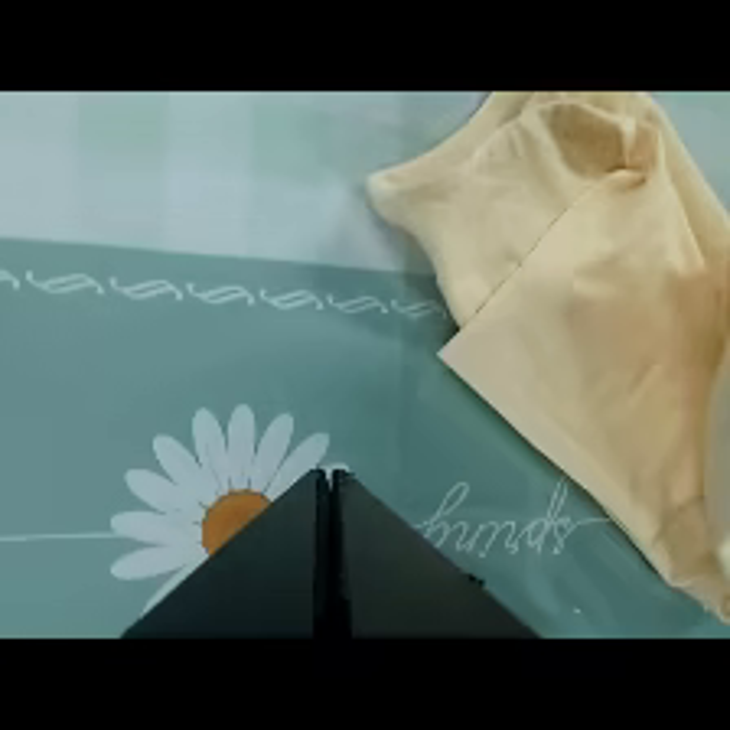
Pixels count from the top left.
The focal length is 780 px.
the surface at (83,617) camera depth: 13.3 in
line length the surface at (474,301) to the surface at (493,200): 2.2 in
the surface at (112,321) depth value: 13.7 in
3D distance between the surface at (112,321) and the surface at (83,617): 5.1 in
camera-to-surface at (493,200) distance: 16.5 in
